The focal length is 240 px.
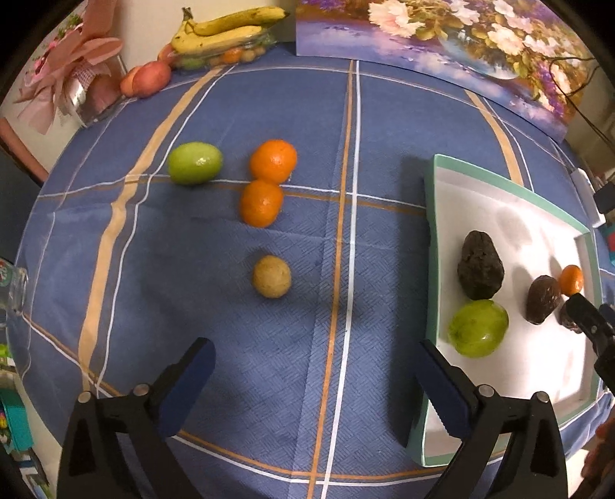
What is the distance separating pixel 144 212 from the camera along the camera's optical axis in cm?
17.7

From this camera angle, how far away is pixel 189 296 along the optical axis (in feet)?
0.51

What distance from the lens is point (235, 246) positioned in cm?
16.6

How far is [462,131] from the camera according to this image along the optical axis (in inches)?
7.94

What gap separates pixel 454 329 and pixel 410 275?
0.05m

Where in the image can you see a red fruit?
(148, 77)

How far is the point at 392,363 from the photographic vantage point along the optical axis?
0.460ft

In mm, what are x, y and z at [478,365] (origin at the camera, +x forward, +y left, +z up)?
(134, -127, -72)

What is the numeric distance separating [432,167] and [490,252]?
79 mm

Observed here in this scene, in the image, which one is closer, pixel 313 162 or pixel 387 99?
pixel 313 162

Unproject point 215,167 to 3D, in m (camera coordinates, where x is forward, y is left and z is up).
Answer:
(0.171, 0.079, 0.085)

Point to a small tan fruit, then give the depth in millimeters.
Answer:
[271,276], 140 millimeters

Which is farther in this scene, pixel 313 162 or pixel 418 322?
pixel 313 162

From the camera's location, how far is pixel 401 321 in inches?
5.85

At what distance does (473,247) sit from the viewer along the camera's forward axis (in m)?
0.14

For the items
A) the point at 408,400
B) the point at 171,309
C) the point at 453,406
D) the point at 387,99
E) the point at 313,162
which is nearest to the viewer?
the point at 453,406

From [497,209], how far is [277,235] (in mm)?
211

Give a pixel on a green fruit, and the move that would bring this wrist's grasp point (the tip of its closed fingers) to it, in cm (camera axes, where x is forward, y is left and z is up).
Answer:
(195,163), offset (3.0, 9.3, 12.1)

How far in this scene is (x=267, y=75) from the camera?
0.24 meters

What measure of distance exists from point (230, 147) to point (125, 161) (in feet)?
0.51
